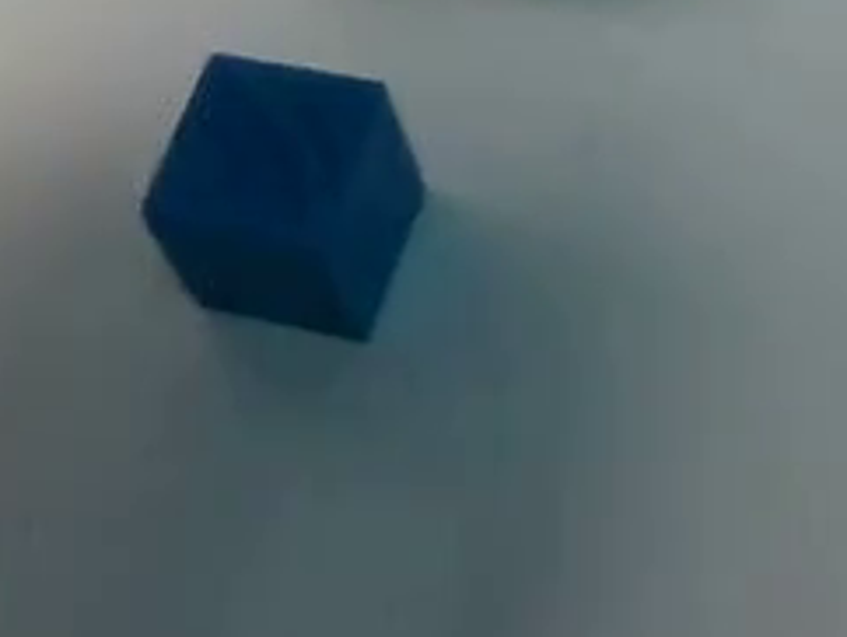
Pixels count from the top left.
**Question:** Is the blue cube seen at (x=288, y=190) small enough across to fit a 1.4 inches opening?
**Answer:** nope

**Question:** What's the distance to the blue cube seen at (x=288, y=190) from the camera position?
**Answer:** It's about 20.2 inches away.

